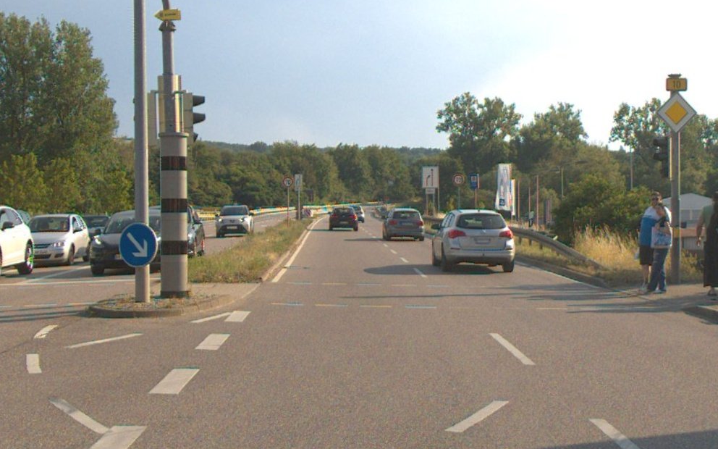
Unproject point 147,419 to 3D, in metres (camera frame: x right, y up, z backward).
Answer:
(-1.53, -1.34, -8.52)

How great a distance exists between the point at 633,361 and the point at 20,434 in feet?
21.0

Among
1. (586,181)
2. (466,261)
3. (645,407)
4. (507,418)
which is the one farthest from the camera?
(586,181)

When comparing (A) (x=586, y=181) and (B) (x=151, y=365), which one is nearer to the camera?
(B) (x=151, y=365)

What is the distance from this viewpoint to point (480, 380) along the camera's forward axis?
34.4ft

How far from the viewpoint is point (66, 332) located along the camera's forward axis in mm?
13985

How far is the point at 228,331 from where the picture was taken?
1417 cm

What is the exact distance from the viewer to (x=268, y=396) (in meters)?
9.53

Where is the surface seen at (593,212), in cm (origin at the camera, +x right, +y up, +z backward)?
(844, 41, -4188)

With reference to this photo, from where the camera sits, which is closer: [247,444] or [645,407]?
[247,444]

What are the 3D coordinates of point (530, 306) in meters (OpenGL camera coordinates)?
(2.71, -1.23, -18.39)

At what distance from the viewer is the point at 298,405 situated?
9.11 metres

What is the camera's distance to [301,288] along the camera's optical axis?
860 inches

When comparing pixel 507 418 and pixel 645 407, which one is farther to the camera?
pixel 645 407

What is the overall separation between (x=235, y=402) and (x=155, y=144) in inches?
396

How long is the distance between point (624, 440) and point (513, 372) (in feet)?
10.9

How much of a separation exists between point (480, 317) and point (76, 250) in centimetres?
1950

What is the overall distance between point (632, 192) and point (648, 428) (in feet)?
113

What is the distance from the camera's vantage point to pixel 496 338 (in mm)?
13880

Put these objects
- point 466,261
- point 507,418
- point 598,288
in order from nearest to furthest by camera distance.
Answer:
1. point 507,418
2. point 598,288
3. point 466,261

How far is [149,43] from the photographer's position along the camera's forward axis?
16.8m

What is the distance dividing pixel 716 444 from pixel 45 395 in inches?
206

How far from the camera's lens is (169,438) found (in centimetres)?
778
